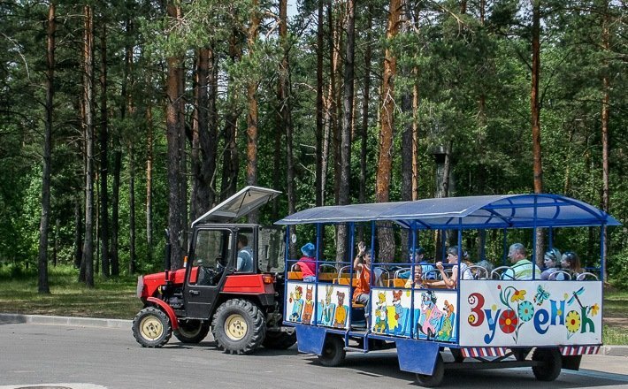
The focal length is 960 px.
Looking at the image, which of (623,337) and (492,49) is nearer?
(623,337)

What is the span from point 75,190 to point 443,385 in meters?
48.8

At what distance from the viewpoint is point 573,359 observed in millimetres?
13352

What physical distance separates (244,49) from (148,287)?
13547mm

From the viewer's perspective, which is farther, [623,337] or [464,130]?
[464,130]

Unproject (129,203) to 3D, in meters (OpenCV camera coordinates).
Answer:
(-11.50, 0.58, 59.78)

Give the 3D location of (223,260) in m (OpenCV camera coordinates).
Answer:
(-1.58, 1.15, 16.70)

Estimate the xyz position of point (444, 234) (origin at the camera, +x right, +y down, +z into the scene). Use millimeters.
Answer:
(2239, 691, 16453)

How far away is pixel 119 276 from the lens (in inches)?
1929

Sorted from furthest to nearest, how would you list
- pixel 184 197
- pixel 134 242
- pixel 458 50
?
pixel 134 242, pixel 184 197, pixel 458 50

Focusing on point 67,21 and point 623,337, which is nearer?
point 623,337

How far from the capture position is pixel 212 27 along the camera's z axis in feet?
78.8

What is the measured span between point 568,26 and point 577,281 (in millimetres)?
19716

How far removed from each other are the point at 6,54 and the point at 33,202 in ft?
107

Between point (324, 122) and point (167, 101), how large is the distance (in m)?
18.0

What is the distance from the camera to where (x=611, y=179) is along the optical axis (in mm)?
50594

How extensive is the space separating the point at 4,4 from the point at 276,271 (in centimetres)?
1780

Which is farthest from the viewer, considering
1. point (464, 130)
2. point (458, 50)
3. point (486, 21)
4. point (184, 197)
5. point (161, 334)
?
point (184, 197)

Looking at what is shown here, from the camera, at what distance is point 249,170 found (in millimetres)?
27094

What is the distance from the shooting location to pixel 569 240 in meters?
51.2

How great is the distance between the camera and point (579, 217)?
13.6 metres

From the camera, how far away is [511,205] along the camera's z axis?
42.3 ft

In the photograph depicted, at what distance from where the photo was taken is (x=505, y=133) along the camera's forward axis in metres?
45.2
